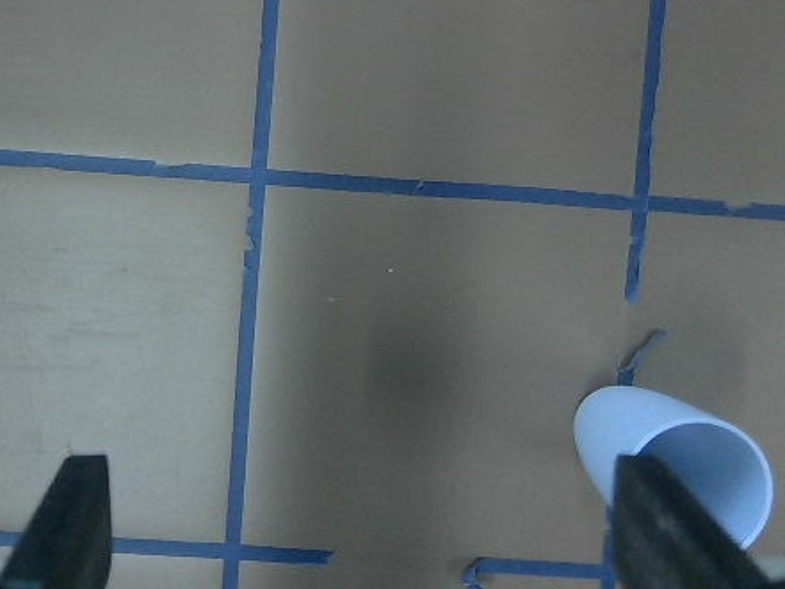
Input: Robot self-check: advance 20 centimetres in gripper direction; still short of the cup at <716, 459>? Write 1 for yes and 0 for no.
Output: 1
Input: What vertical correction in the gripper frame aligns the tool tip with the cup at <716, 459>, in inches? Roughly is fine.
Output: Shift 5 inches down.
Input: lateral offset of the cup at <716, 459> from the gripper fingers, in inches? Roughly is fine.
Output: Should be 9 inches to the right.
